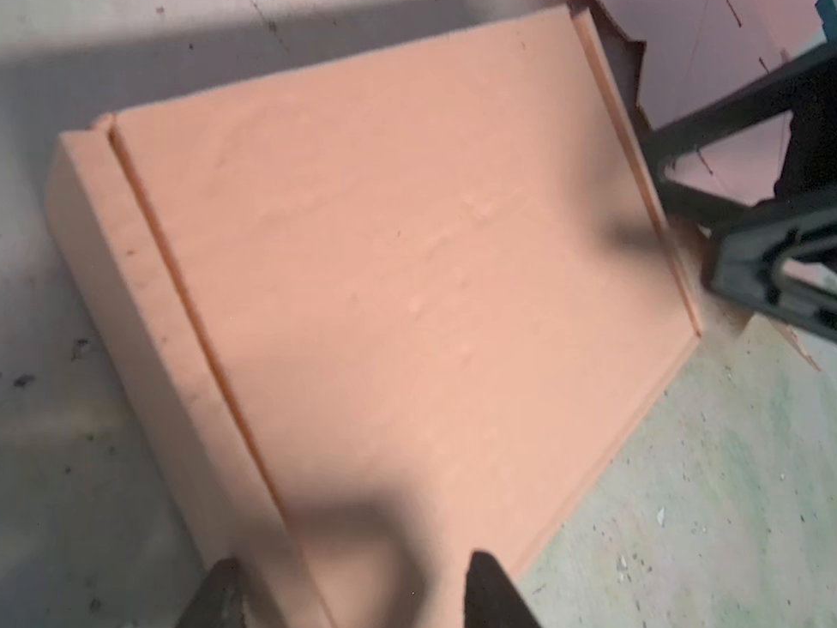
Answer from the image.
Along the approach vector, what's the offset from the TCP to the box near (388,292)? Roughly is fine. 4 centimeters
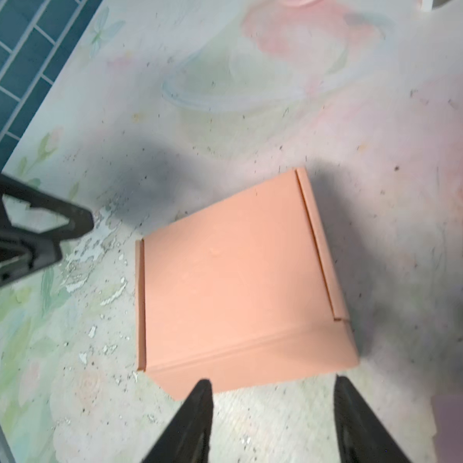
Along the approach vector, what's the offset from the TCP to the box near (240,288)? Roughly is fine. 8 centimeters
